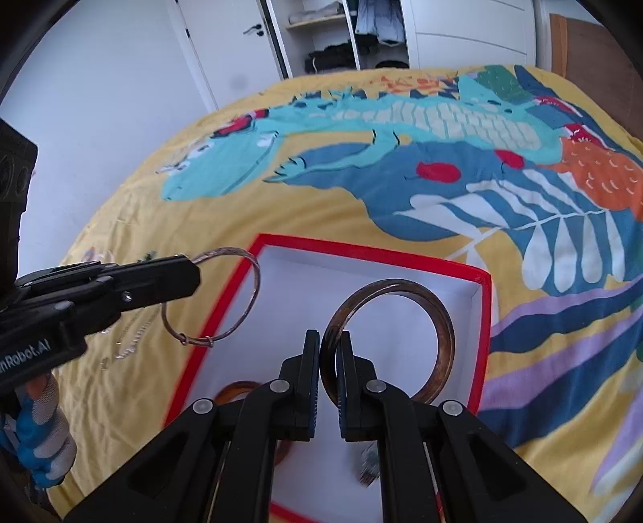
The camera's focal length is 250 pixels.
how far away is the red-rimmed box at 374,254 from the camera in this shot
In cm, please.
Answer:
The red-rimmed box at 374,254 sits about 19.4 cm away.
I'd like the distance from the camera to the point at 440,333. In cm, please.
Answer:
12.3 cm, roughly.
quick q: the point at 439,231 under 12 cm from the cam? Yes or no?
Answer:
no
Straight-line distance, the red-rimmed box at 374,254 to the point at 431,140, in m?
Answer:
About 0.278 m.
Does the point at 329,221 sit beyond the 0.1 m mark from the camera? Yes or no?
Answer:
yes
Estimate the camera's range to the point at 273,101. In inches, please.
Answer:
Close to 26.3 in.
